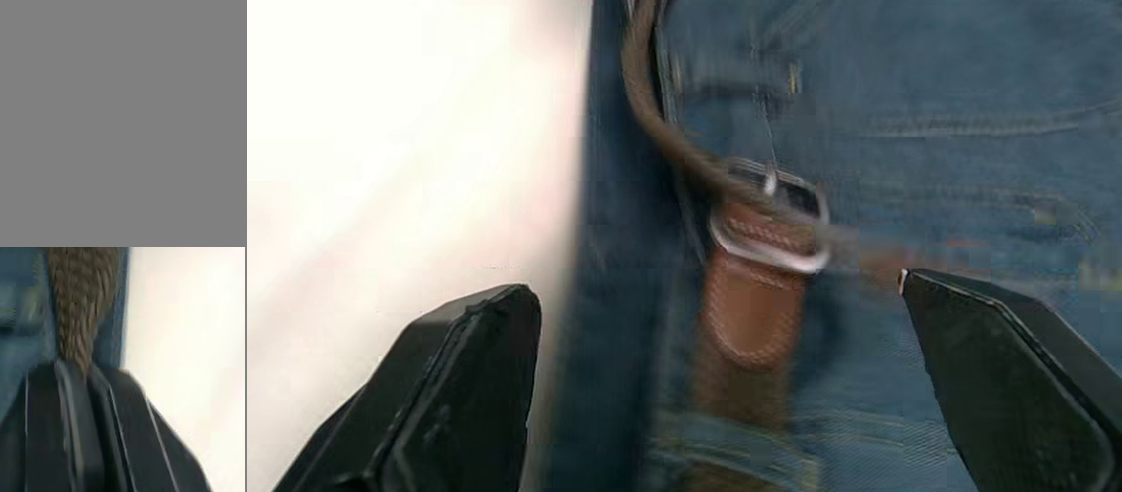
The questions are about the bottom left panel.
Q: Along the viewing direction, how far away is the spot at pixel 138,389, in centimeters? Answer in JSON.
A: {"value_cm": 7.8}
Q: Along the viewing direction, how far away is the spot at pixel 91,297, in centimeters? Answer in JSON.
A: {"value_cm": 9.6}
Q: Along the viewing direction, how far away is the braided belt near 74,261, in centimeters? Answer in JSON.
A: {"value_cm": 9.7}
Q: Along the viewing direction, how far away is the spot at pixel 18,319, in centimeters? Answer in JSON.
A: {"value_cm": 9.8}
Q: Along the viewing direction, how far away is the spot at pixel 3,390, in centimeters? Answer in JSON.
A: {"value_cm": 9.5}
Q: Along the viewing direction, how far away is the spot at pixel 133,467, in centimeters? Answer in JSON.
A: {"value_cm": 6.1}
